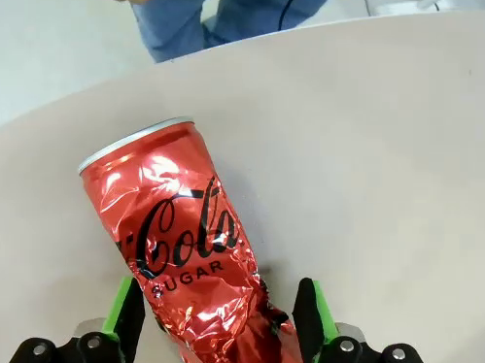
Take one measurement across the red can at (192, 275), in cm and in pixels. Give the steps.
Physical size ≈ 4.3 cm
Opposite edges: (146, 299), (250, 247)
Size in pixels = √((250 - 146)² + (299 - 247)²) = 116 px
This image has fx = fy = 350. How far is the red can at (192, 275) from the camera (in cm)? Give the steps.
Depth = focal length · physical size / size in pixels = 350 · 4.3 / 116 = 13.0 cm
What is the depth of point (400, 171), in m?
0.174
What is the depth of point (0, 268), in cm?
16.4
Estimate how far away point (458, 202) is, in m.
0.178
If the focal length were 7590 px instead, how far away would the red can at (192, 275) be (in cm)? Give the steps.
Depth = focal length · physical size / size in pixels = 7590 · 4.3 / 116 = 281.4 cm
